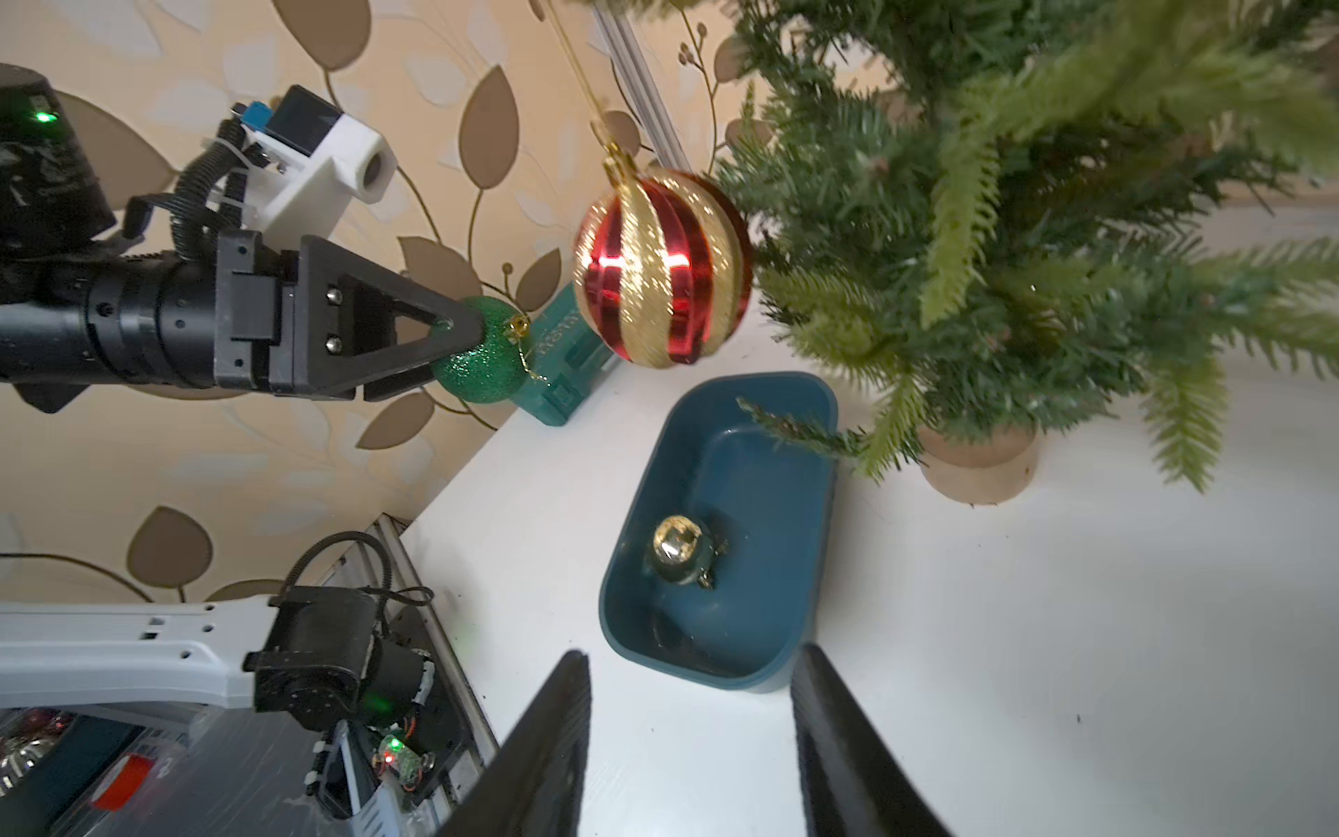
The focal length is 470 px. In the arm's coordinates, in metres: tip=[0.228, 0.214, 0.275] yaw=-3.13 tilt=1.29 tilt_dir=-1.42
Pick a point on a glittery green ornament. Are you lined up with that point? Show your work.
Glittery green ornament: at (481, 376)
Going straight down, the gripper lands at: (892, 834)
Error right in the picture ≈ -0.121 m
Error up in the picture ≈ 0.153 m
Picture right, in the arm's axes = (cos(yaw), sin(yaw)) = (cos(-3.13), sin(-3.13)) = (-1.000, -0.012)
Picture up, in the arm's axes = (-sin(yaw), cos(yaw)) = (0.012, -1.000)
Move = error right · picture right + error up · picture up = -0.121 · (-1.000, -0.012) + 0.153 · (0.012, -1.000) = (0.123, -0.152) m
Goal = tip + move = (0.228, 0.214) + (0.123, -0.152) = (0.351, 0.062) m
Length of the move = √(0.123² + (-0.152)²) = 0.196 m
Lined up (within 0.02 m)? 0.196 ≥ 0.02, so no
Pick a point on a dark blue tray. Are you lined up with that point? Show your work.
Dark blue tray: at (722, 637)
Going straight down, the gripper lands at: (892, 834)
Error right in the picture ≈ -0.094 m
Error up in the picture ≈ 0.114 m
Picture right, in the arm's axes = (cos(yaw), sin(yaw)) = (cos(-3.13), sin(-3.13)) = (-1.000, -0.012)
Picture up, in the arm's axes = (-sin(yaw), cos(yaw)) = (0.012, -1.000)
Move = error right · picture right + error up · picture up = -0.094 · (-1.000, -0.012) + 0.114 · (0.012, -1.000) = (0.095, -0.113) m
Goal = tip + move = (0.228, 0.214) + (0.095, -0.113) = (0.323, 0.101) m
Length of the move = √(0.095² + (-0.113)²) = 0.148 m
Lined up (within 0.02 m)? 0.148 ≥ 0.02, so no
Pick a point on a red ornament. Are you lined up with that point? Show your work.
Red ornament: at (662, 266)
Going straight down, the gripper lands at: (892, 834)
Error right in the picture ≈ -0.001 m
Error up in the picture ≈ 0.125 m
Picture right, in the arm's axes = (cos(yaw), sin(yaw)) = (cos(-3.13), sin(-3.13)) = (-1.000, -0.012)
Picture up, in the arm's axes = (-sin(yaw), cos(yaw)) = (0.012, -1.000)
Move = error right · picture right + error up · picture up = -0.001 · (-1.000, -0.012) + 0.125 · (0.012, -1.000) = (0.003, -0.125) m
Goal = tip + move = (0.228, 0.214) + (0.003, -0.125) = (0.231, 0.089) m
Length of the move = √(0.003² + (-0.125)²) = 0.125 m
Lined up (within 0.02 m)? 0.125 ≥ 0.02, so no
